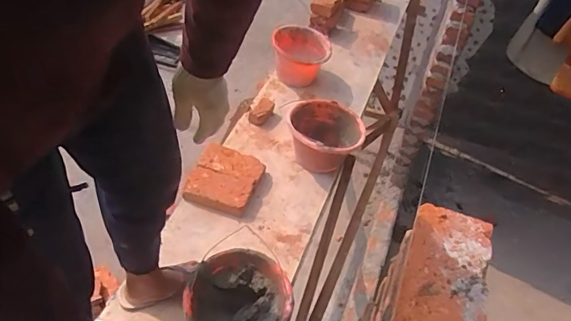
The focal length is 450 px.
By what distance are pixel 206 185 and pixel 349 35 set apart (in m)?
1.147

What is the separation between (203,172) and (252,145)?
24.5 cm

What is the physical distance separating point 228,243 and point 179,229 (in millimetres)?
150

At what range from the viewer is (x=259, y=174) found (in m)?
1.426

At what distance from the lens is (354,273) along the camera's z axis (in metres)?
2.544

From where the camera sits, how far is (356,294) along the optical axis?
234.8cm

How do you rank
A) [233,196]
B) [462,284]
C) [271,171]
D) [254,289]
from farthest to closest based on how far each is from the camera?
[271,171] → [233,196] → [254,289] → [462,284]

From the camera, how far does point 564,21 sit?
6.955 ft

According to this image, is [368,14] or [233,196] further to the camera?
[368,14]

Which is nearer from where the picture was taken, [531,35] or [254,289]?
[254,289]

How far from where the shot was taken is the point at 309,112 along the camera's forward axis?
1.523 meters

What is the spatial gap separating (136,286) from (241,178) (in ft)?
1.490

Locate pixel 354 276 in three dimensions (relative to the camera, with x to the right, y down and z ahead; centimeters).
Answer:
(38.6, 64.4, 249.8)

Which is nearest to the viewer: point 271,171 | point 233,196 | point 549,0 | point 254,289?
point 254,289

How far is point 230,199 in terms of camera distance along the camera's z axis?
4.342 ft

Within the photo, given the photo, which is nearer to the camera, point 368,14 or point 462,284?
point 462,284

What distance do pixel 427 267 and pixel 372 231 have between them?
79.60 inches

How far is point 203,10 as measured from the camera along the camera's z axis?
1.867 ft

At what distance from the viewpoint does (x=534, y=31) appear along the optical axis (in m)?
2.282

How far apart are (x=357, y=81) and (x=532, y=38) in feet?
3.678

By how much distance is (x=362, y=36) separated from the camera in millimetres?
2111

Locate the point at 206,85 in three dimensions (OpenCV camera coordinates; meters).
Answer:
(-0.119, -0.112, 0.672)

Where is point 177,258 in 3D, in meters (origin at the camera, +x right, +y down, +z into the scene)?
(-0.295, 0.269, 1.229)
